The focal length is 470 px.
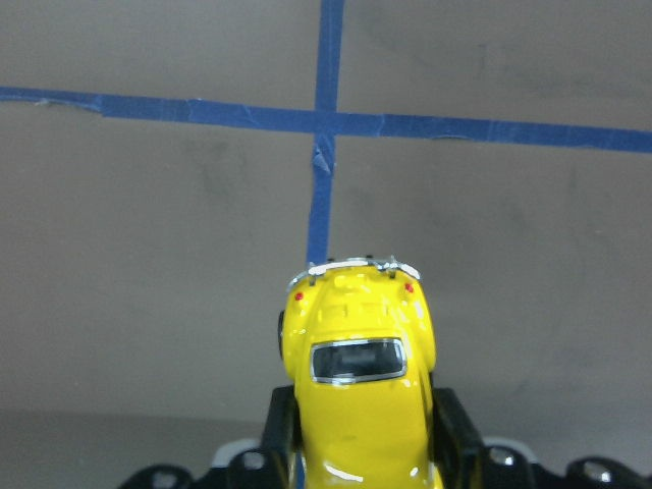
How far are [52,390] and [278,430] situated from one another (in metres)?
0.185

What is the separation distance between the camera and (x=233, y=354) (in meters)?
0.245

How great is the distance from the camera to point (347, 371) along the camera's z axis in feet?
0.436

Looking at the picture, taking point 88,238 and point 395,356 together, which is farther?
point 88,238

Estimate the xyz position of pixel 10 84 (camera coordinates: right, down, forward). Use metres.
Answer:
(-0.147, -0.072, 0.214)

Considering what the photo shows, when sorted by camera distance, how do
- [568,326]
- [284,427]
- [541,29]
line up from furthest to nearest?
[568,326] > [541,29] > [284,427]

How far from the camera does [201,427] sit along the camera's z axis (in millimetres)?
254

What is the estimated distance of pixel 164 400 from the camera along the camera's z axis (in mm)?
250

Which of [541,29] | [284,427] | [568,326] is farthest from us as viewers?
[568,326]

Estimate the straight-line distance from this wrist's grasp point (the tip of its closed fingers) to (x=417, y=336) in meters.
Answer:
0.039

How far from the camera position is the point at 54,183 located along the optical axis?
0.225m

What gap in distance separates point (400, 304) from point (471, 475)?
2.02 inches

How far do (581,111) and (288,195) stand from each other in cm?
14.2

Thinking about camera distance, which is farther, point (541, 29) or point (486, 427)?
point (486, 427)

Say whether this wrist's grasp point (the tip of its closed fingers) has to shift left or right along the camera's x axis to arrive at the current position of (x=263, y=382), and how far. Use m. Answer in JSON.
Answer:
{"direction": "left", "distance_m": 0.047}

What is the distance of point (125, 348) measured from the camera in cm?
24.4

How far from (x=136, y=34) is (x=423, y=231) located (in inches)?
6.32

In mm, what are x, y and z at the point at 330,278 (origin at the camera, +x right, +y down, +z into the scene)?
(-1, 12, 147)

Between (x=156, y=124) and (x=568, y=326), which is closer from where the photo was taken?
(x=156, y=124)

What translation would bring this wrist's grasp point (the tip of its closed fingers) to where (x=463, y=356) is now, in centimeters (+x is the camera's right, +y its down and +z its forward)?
(5.7, 0.0, 8.6)

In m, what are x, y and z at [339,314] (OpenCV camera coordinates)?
(0.002, 0.022, 0.139)

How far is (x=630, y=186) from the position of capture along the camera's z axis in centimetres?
22.7

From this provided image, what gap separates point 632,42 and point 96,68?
243 millimetres

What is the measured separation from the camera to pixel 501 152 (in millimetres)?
223

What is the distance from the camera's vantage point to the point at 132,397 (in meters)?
0.250

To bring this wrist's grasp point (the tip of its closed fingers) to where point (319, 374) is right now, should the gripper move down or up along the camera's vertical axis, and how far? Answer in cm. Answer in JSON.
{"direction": "up", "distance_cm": 2.2}

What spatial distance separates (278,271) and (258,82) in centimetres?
9.0
